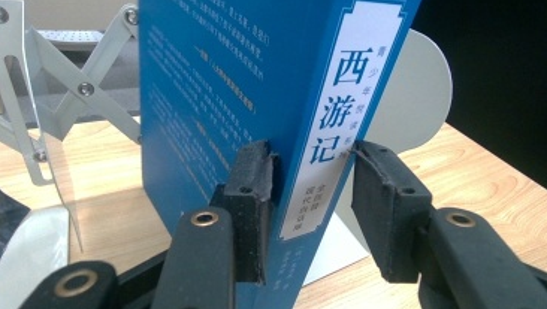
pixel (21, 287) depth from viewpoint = 8.1 inches
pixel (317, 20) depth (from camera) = 3.3 inches
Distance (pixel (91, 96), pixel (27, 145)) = 2.1 inches
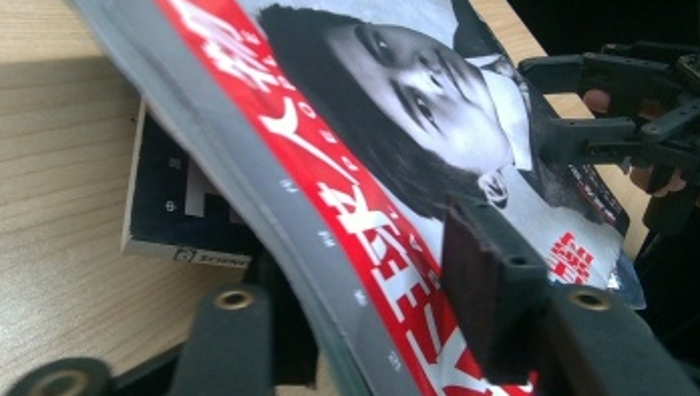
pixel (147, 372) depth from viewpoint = 2.4 inches
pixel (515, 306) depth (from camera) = 2.9 inches
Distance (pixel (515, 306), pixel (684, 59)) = 10.3 inches
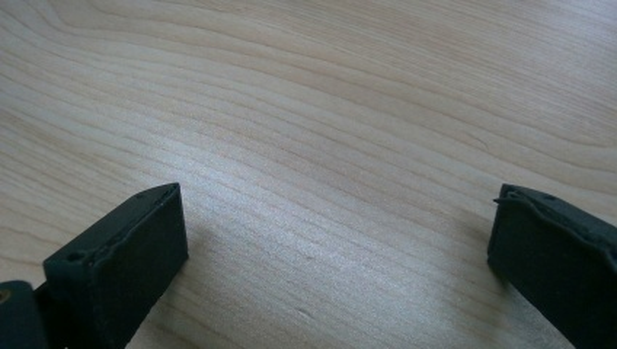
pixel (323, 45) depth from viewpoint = 5.3 inches
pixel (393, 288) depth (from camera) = 3.6 inches
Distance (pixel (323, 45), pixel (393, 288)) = 4.0 inches
